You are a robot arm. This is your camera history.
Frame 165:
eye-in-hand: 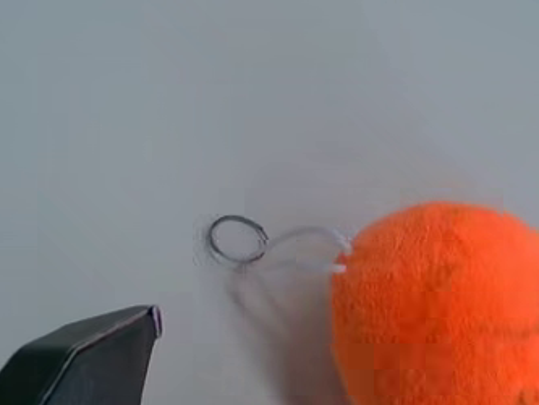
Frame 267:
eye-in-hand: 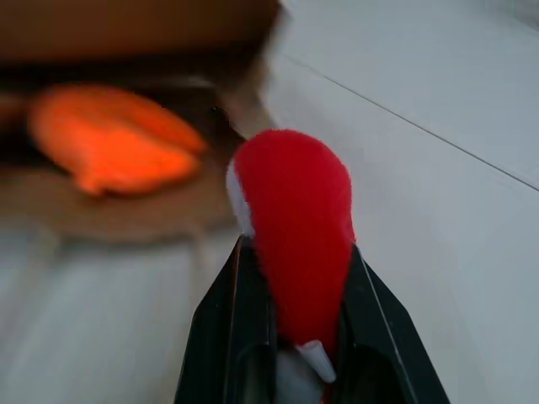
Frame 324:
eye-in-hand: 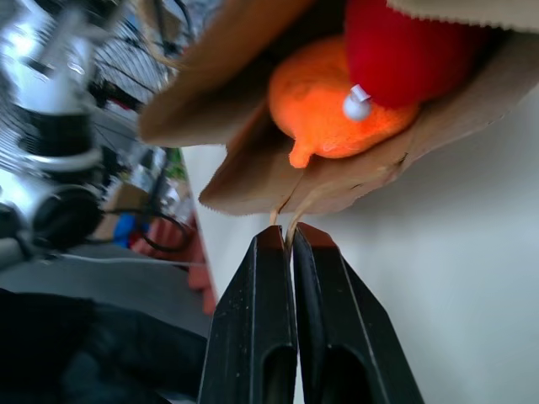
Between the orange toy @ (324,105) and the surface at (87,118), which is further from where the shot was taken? The surface at (87,118)
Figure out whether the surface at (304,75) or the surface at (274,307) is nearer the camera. The surface at (274,307)
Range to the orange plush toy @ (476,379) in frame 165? 12.9 cm
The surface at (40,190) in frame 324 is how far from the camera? 28.3 cm
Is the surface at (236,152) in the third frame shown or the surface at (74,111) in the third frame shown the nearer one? The surface at (236,152) in the third frame shown
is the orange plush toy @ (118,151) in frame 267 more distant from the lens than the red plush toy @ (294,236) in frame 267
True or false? True
